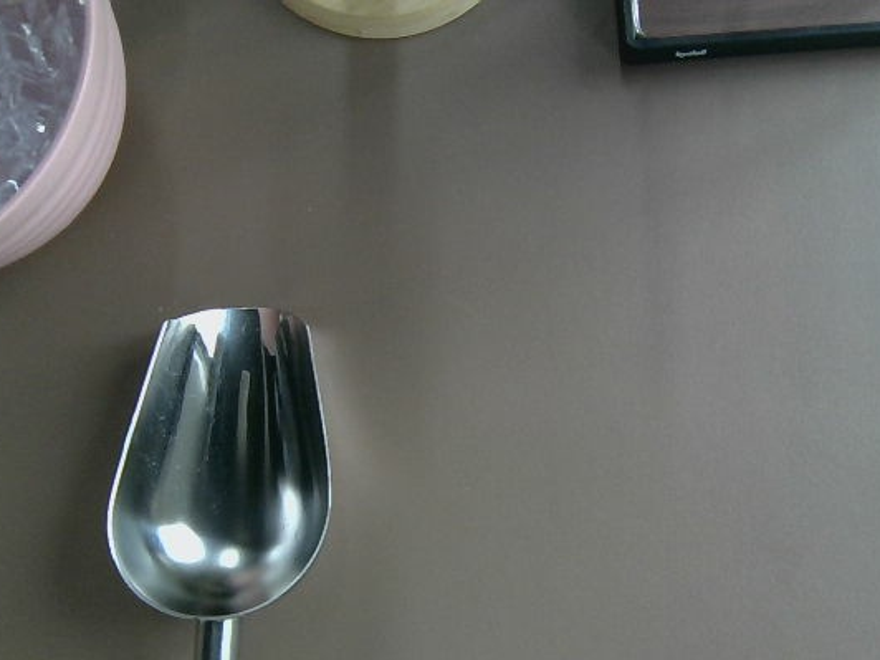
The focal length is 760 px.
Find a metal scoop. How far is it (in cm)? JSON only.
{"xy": [225, 463], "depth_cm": 36.0}
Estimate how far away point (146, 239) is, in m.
0.390
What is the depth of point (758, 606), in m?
0.380
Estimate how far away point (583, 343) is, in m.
0.389
